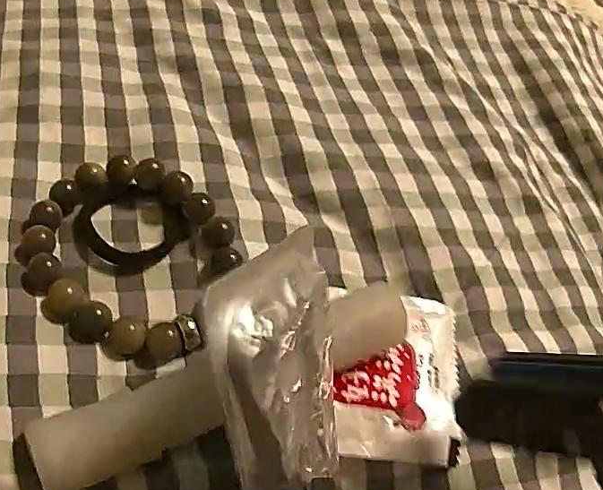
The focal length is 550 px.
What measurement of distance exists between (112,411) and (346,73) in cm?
20.6

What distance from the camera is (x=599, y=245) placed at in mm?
261

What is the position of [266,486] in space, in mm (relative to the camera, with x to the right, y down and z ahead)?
(-6, 43, 92)

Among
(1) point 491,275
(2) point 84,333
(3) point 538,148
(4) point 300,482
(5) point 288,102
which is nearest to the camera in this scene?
(4) point 300,482

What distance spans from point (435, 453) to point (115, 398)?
10.0 cm

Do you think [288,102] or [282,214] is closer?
[282,214]

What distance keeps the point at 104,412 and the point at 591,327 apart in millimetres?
194

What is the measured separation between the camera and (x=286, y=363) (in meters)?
0.099

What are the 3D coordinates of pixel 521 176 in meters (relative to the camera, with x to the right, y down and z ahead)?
(0.107, -0.037, 0.255)

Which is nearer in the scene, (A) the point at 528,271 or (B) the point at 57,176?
(B) the point at 57,176

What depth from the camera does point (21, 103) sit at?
0.204 meters

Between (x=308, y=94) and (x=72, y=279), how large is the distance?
0.468ft

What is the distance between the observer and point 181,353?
0.165 m

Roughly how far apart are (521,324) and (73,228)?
0.169 m

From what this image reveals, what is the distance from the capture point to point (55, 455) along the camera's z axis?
12.0 cm

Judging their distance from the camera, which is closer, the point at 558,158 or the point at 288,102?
the point at 288,102

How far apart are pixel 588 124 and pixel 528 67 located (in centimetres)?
5.4

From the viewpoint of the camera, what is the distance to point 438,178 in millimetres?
241

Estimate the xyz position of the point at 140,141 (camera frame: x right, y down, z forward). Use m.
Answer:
(-0.063, -0.043, 0.211)

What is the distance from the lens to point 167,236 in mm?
187

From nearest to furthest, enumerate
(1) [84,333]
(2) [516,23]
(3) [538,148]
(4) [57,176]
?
(1) [84,333]
(4) [57,176]
(3) [538,148]
(2) [516,23]

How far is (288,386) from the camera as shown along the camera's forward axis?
0.324 feet

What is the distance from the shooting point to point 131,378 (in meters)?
0.155
